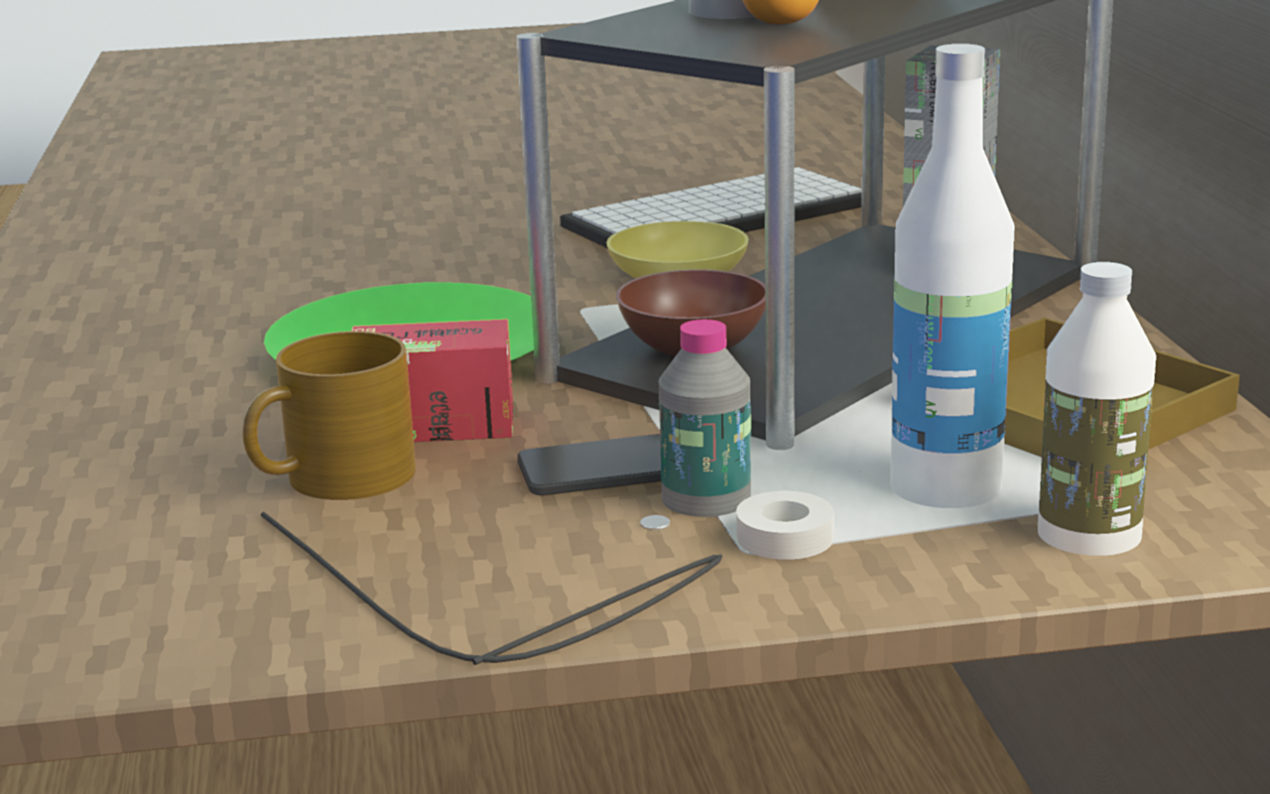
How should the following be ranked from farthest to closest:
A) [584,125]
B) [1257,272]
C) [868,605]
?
[584,125]
[1257,272]
[868,605]

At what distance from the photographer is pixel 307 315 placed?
63.36 inches

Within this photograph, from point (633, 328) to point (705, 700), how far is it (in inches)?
56.18

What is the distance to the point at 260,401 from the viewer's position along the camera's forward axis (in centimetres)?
126.4

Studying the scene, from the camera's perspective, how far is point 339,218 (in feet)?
6.388

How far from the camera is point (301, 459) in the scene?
1292 mm

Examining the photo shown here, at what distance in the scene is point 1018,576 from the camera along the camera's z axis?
1.157 metres

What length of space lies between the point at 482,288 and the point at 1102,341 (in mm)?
672

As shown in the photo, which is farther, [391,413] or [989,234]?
[391,413]

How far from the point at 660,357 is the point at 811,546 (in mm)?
344

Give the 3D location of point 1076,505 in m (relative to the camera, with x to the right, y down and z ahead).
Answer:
(0.277, 0.068, 1.171)

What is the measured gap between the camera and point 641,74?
8.410ft

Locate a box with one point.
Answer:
(456,378)

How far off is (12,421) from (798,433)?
610 mm

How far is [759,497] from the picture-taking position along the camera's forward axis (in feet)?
4.027

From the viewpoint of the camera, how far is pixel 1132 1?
2.001 meters

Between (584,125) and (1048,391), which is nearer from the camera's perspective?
(1048,391)

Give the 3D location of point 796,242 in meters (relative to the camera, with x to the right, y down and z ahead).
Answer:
(0.158, -0.151, 1.819)
